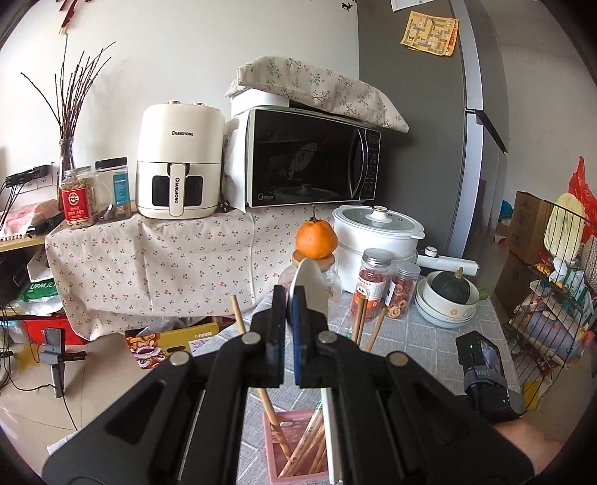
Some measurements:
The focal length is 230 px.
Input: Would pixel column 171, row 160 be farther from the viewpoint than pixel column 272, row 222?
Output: no
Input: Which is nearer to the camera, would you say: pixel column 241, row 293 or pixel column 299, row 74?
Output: pixel column 299, row 74
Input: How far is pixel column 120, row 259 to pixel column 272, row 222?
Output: roughly 41.6cm
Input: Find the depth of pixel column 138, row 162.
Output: roughly 46.5cm
